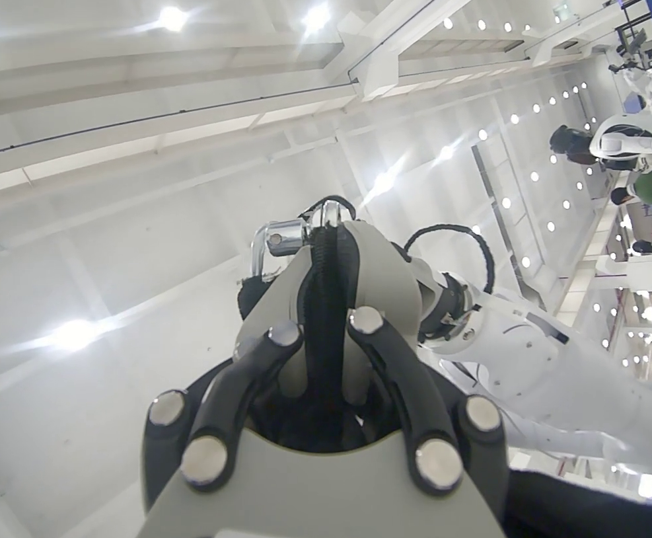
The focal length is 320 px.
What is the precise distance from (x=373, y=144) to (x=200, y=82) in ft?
8.310

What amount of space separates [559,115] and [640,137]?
725.7 centimetres

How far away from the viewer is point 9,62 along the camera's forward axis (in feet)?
7.424

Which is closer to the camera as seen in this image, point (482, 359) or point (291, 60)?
point (482, 359)

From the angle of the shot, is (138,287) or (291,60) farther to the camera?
(291,60)

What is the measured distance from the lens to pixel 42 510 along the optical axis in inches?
95.10

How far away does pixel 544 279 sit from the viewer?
6.090 meters

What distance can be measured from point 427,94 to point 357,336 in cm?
625.1

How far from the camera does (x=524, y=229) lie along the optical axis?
603.9 cm

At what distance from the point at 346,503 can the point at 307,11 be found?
203.81 inches

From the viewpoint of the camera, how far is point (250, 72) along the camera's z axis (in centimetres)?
382.0

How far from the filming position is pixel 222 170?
11.325 feet

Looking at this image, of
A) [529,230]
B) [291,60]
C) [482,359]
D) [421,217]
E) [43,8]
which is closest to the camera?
[482,359]

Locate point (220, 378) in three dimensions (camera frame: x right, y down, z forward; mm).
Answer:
(-25, 26, 76)

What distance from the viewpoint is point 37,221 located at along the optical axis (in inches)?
101.91

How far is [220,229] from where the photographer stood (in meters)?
3.405

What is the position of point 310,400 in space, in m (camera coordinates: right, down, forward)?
(-0.004, 0.040, 0.099)

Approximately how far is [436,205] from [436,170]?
62.5 cm

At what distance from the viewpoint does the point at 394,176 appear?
4.745 metres

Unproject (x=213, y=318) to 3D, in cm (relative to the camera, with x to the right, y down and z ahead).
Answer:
(-113.7, 51.0, 324.7)

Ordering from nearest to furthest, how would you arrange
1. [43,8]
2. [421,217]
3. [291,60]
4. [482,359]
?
1. [482,359]
2. [43,8]
3. [291,60]
4. [421,217]

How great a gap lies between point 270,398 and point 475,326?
0.260 metres
